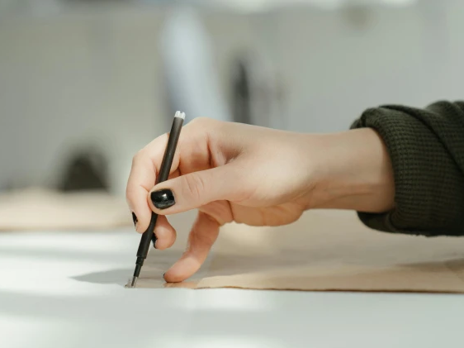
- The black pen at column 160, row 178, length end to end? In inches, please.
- I'd guess 4.7in.
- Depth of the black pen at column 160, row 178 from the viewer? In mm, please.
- Estimated at 593mm.
